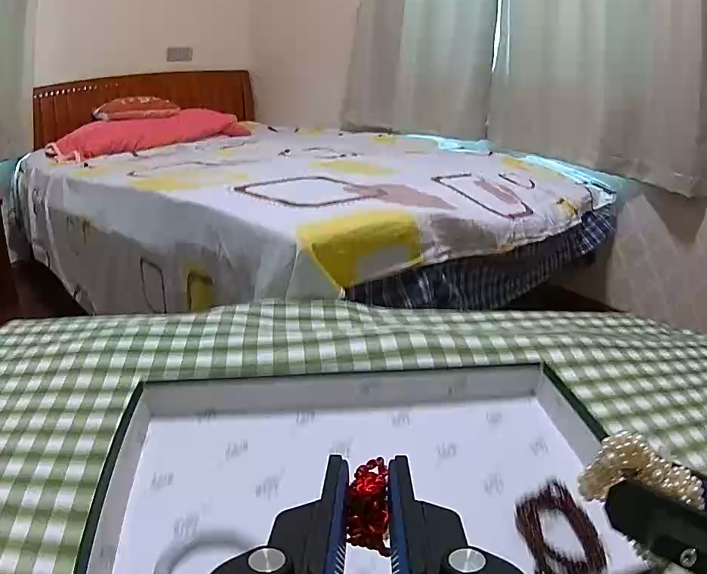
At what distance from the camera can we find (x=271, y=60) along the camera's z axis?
2.58 metres

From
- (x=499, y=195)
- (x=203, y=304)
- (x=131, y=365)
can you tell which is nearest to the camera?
(x=131, y=365)

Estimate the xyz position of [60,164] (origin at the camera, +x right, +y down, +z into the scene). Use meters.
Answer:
(-1.151, -0.528, 1.539)

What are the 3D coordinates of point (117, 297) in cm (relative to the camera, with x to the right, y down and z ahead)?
(-54.4, 1.0, 98.0)

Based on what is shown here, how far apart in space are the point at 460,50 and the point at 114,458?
6.267ft

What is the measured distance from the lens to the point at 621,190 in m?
1.51

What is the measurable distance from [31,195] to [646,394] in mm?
2000

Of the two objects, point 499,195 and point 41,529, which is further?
point 499,195

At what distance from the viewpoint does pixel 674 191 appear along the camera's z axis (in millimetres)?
1311

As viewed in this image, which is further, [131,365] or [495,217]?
[495,217]

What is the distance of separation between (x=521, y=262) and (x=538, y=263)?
13.2cm

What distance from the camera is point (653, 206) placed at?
143.7cm

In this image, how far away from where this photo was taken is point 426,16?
5.781ft

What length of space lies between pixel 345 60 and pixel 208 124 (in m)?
0.77

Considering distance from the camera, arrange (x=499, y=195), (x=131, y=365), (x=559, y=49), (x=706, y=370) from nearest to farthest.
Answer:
(x=131, y=365), (x=706, y=370), (x=499, y=195), (x=559, y=49)

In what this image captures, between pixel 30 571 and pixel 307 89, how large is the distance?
2.60 m

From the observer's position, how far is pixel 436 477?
28.7cm

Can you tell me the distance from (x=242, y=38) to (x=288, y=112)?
0.67 metres

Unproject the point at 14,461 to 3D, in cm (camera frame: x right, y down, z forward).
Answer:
(-26.0, 12.0, 26.6)

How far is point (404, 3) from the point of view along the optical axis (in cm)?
180.3

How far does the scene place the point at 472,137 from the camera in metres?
1.82

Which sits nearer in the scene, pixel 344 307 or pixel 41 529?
pixel 41 529

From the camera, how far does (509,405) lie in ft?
1.19
